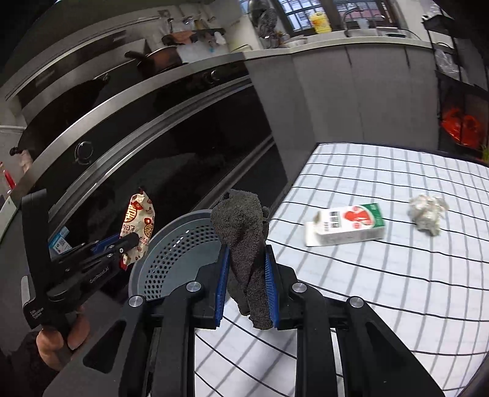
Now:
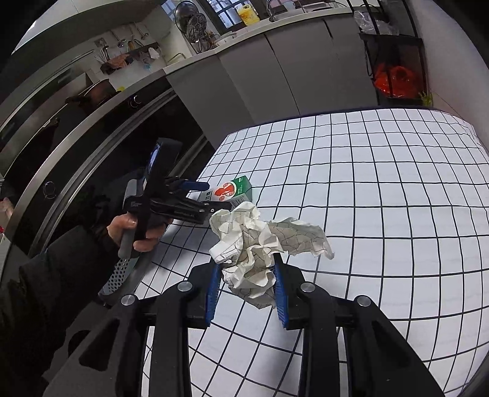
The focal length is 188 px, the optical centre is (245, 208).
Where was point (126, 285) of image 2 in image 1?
hidden
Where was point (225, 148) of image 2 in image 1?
[321, 160]
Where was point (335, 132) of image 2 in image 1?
[441, 179]
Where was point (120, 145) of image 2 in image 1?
[183, 123]
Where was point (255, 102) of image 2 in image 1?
[320, 114]
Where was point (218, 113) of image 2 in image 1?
[287, 116]
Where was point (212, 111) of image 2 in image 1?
[281, 113]
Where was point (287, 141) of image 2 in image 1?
[399, 175]
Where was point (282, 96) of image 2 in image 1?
[350, 115]
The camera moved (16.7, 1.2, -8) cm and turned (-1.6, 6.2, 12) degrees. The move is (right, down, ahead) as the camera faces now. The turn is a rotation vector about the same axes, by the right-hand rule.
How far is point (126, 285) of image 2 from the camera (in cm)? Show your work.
Match in image 1: hidden, so can't triangulate
Depth by eye ≈ 29.5 cm
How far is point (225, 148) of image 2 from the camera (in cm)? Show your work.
Match in image 1: (321, 160)
Lens distortion: too large to triangulate
Depth by eye ≈ 51.1 cm
